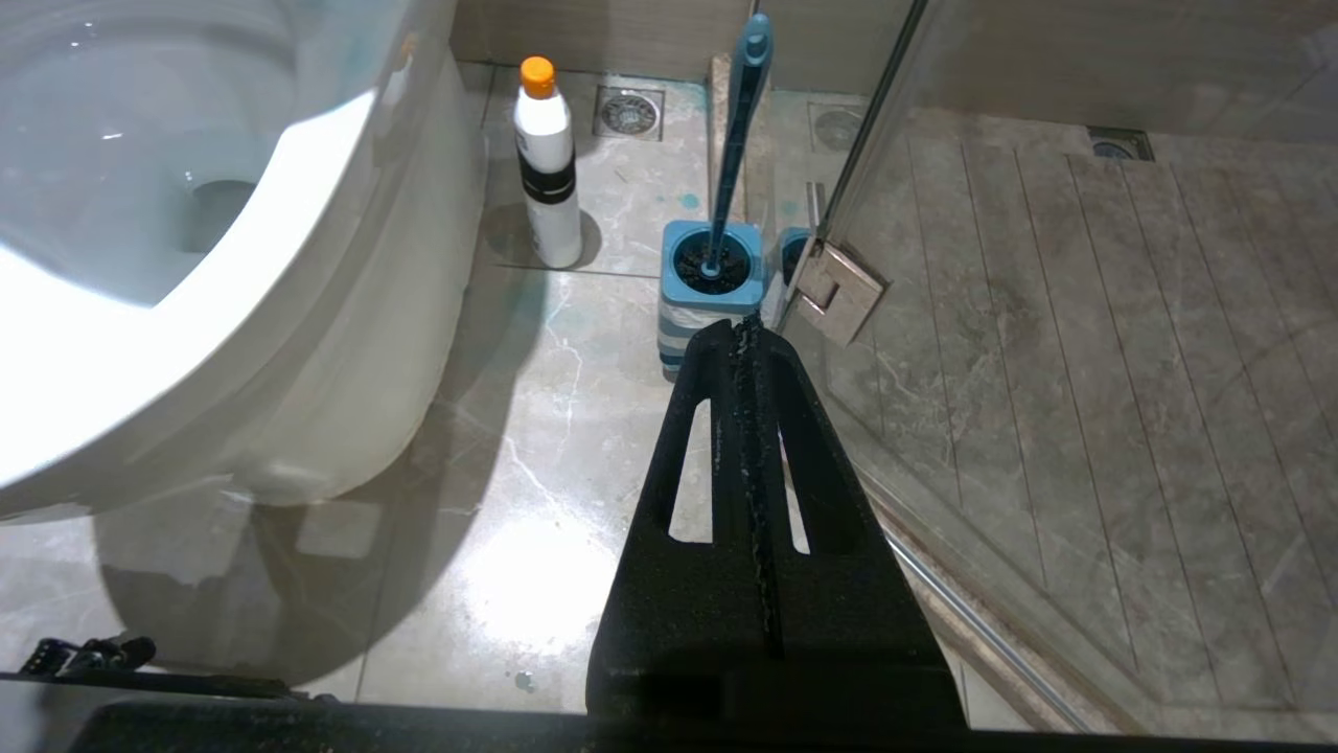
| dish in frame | No |
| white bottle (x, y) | [548, 174] |
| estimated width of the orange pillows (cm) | Not in the image |
